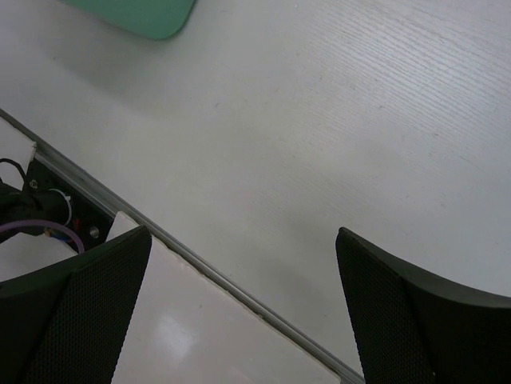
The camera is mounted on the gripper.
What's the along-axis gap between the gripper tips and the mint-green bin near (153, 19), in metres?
The mint-green bin near (153, 19): 0.312 metres.
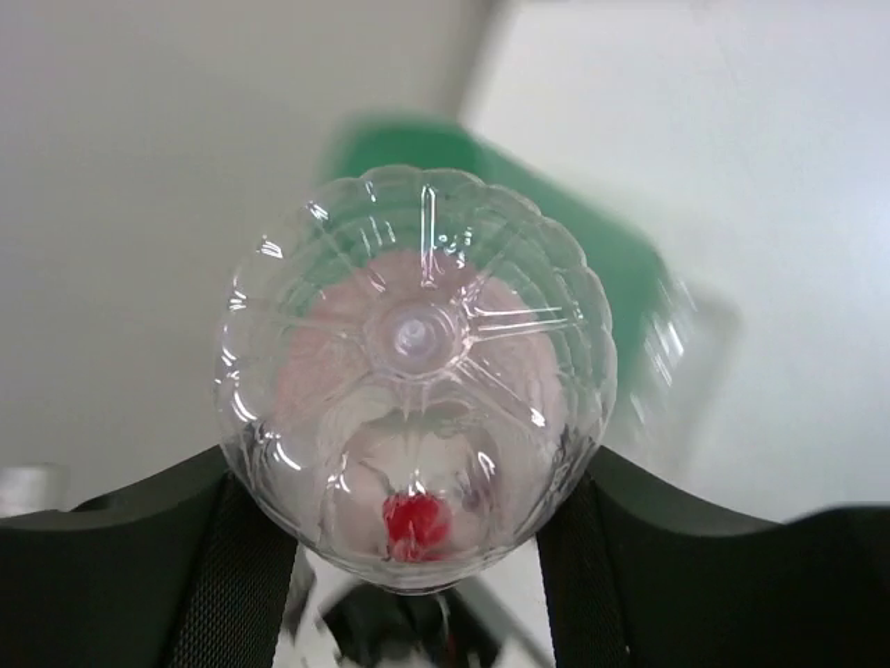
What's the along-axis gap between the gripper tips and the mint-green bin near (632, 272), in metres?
The mint-green bin near (632, 272): 0.252 metres.
